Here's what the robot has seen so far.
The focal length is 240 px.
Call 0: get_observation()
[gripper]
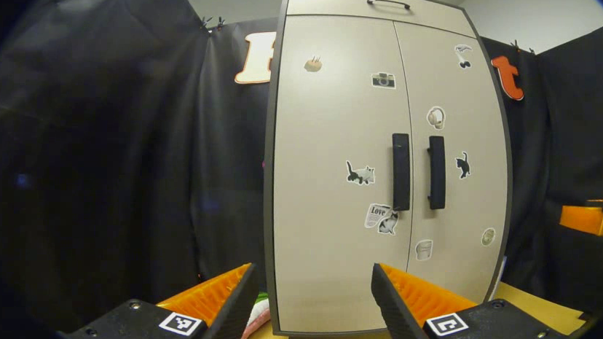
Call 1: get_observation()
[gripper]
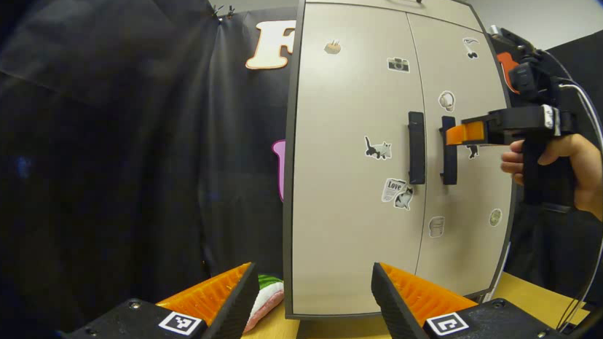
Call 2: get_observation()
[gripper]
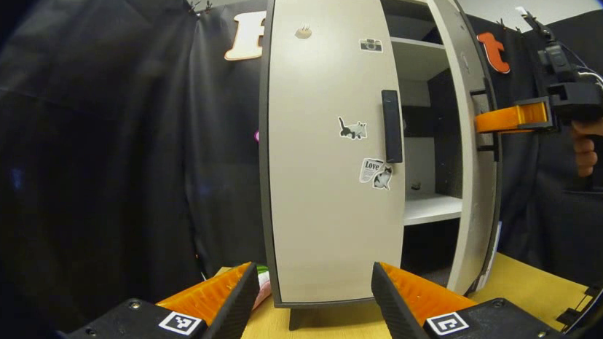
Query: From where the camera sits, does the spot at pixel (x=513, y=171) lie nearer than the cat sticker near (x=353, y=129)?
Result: No
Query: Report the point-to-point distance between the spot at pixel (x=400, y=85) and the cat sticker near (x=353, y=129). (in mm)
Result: It comes to 424 mm.
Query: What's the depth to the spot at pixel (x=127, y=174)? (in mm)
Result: Roughly 543 mm.
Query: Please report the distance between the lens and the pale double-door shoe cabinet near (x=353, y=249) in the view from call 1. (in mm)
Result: About 400 mm from the camera.
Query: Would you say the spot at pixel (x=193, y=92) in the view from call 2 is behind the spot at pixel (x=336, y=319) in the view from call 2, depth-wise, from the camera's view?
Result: Yes
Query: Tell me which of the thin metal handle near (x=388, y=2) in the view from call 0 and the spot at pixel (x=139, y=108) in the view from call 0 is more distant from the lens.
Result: The spot at pixel (x=139, y=108) in the view from call 0.
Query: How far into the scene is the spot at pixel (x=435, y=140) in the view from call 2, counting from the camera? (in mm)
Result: Close to 668 mm.
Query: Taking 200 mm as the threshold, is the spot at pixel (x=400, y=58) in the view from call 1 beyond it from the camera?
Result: Yes
